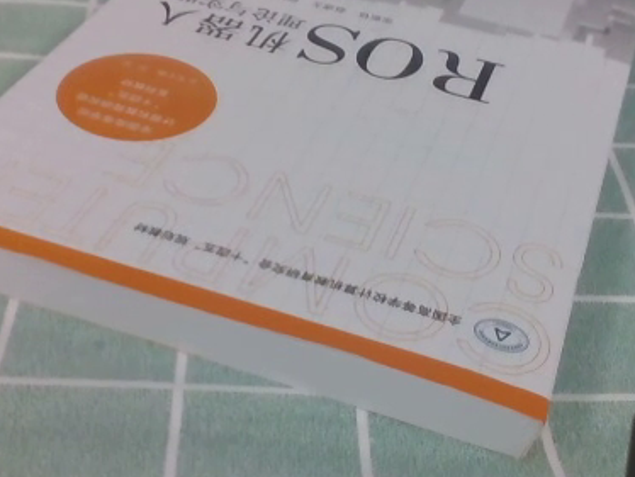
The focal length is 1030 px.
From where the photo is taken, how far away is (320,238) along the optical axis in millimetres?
294

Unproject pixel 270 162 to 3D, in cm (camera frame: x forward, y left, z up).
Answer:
(32.2, 1.5, 2.4)

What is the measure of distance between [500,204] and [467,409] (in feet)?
0.264

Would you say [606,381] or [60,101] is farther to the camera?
[60,101]

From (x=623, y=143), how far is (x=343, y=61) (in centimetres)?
10.5

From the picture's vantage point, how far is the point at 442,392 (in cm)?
25.6

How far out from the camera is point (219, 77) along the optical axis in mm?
358

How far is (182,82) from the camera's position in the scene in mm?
354

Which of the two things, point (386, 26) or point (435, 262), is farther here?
point (386, 26)

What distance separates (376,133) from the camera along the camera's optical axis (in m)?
0.338

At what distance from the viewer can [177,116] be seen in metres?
0.338

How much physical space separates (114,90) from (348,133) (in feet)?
0.264

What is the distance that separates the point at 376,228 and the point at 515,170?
56mm

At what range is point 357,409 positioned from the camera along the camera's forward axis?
268 millimetres

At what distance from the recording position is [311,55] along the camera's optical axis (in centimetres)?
37.3

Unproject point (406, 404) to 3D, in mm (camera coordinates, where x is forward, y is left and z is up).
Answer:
(263, -23, -43)

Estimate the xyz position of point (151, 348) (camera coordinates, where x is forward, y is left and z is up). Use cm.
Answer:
(27.9, 4.5, -3.0)

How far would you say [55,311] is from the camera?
28.8 centimetres

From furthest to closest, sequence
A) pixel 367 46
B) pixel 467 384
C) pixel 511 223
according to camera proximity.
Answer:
pixel 367 46, pixel 511 223, pixel 467 384

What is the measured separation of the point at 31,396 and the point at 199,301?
1.93 inches

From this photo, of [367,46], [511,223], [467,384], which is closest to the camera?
[467,384]

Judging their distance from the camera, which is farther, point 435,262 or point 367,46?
point 367,46

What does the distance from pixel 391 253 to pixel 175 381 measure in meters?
0.070
